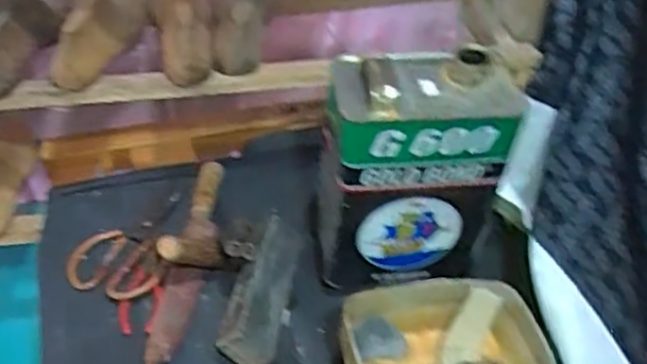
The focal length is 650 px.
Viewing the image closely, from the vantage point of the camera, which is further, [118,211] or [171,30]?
[118,211]

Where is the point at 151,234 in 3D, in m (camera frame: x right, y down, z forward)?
(-0.206, 0.063, 0.755)

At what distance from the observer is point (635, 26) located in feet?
2.489

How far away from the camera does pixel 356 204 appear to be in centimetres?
66.0

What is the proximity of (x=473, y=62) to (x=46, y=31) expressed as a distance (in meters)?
0.456

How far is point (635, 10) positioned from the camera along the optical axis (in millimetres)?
756

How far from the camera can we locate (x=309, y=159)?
89.5 centimetres

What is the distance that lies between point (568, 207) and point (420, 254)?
226 millimetres

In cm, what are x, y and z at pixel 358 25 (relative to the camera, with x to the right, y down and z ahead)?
(5.7, -28.1, 119.7)

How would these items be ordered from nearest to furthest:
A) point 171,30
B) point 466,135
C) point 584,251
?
1. point 466,135
2. point 171,30
3. point 584,251

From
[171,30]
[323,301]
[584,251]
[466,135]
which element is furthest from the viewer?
[584,251]

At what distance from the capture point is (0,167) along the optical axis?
2.707 ft

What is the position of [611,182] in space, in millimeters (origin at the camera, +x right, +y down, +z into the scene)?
(331, 1, 815)

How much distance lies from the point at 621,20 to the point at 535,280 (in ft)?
1.040

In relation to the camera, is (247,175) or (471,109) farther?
(247,175)

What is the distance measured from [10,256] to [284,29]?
2.064 ft

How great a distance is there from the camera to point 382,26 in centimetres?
120.4

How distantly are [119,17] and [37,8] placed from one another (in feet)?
0.304

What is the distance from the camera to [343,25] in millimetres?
1197

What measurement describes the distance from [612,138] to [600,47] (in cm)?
10.4

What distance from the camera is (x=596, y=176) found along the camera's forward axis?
82.3 centimetres

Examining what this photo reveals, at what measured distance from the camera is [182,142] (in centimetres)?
88.1
